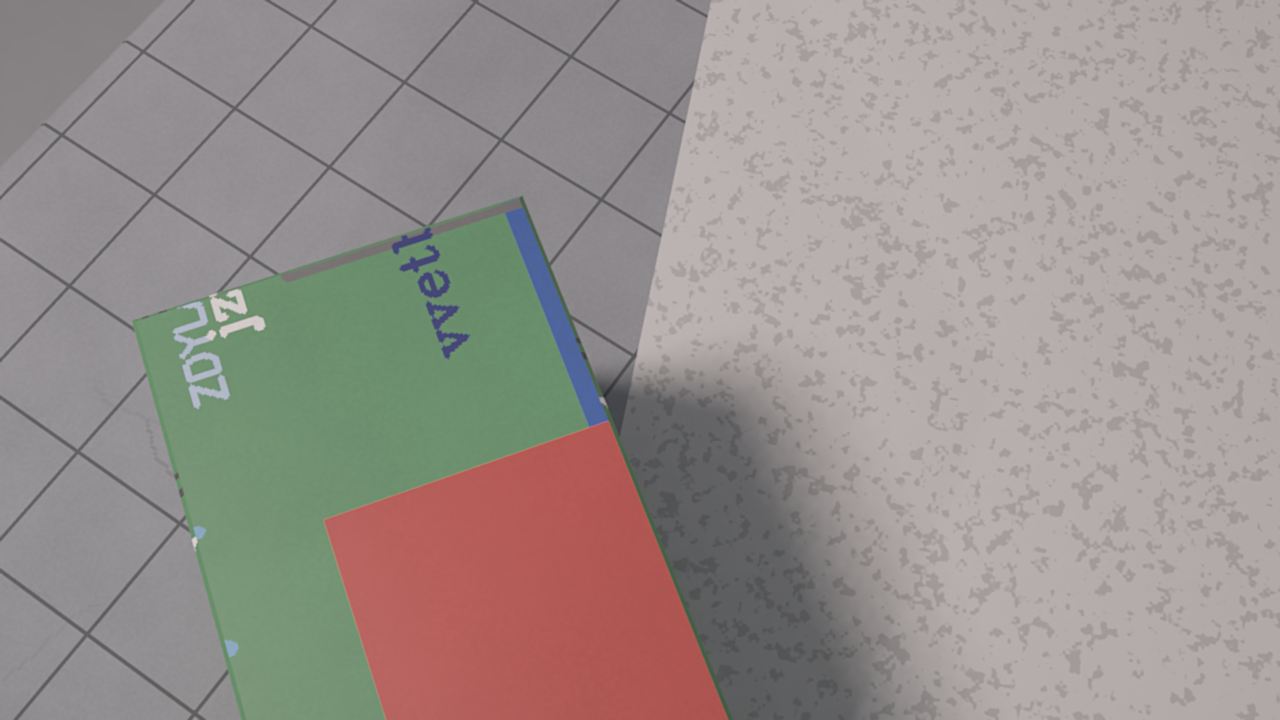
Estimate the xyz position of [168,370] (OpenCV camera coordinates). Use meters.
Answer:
(-0.075, 0.002, 0.247)

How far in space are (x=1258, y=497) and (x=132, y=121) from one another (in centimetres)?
25.9

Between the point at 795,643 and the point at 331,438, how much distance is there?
111 mm

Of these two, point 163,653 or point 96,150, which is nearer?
point 163,653

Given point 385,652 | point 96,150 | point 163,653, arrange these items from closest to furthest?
point 385,652, point 163,653, point 96,150

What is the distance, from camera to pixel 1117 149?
0.355 metres

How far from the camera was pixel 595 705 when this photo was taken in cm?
22.6

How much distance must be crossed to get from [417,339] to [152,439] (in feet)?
0.331

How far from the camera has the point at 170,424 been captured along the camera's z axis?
0.798 ft

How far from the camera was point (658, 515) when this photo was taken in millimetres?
318

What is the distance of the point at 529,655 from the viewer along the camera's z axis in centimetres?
22.9

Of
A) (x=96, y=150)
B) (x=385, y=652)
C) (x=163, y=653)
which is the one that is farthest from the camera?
(x=96, y=150)

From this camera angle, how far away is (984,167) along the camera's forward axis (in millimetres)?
353

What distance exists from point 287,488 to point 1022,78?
0.208 meters

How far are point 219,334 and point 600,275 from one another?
10.9 cm

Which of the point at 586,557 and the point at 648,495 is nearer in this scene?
the point at 586,557

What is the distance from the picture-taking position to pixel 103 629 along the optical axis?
0.307 m

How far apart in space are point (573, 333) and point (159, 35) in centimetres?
16.9

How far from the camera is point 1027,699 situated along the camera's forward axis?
30.4 centimetres

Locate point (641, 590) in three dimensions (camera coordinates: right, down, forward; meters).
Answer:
(0.000, 0.034, 0.233)

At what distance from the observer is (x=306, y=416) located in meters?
0.244

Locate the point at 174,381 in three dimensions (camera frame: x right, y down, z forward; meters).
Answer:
(-0.073, 0.003, 0.246)
